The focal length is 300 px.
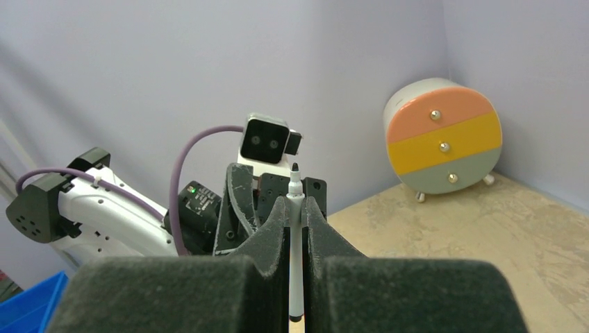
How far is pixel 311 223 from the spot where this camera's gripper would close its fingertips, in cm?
4.5

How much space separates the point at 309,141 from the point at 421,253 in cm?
38.1

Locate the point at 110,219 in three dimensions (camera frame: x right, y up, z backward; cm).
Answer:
(-22.6, -5.9, -35.5)

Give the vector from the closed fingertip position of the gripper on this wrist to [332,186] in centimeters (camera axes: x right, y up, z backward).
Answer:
(9.3, -2.9, -70.2)

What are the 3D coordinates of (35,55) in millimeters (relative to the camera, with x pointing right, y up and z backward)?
(-560, 243, -628)

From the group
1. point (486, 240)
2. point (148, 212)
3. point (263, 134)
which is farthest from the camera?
point (486, 240)

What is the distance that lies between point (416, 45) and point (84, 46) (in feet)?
2.49

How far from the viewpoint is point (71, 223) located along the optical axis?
38.0 centimetres

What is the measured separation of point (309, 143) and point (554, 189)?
54.5 cm

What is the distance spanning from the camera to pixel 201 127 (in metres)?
0.73

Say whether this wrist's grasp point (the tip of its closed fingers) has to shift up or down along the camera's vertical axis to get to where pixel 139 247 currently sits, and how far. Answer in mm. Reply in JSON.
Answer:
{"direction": "down", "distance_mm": 78}

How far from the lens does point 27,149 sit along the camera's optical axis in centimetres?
69.7

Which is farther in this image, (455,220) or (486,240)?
(455,220)

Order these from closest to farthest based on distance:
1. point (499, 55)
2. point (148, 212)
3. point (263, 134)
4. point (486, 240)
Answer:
point (263, 134) < point (148, 212) < point (486, 240) < point (499, 55)

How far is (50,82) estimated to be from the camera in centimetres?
65.1

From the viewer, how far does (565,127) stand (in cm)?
54.3

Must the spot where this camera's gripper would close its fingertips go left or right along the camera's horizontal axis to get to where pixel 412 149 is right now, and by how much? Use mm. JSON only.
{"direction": "right", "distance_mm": 248}

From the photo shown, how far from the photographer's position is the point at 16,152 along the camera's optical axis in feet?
2.27

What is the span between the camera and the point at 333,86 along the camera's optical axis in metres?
0.75

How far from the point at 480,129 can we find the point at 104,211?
2.211 ft

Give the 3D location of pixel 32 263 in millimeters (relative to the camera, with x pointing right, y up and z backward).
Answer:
(-765, -268, -848)

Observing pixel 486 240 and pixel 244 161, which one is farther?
pixel 486 240

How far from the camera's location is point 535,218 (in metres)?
0.57

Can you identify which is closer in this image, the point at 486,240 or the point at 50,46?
the point at 486,240

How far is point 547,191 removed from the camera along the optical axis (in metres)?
0.62

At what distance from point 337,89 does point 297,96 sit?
10.2 cm

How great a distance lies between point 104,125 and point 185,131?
0.18m
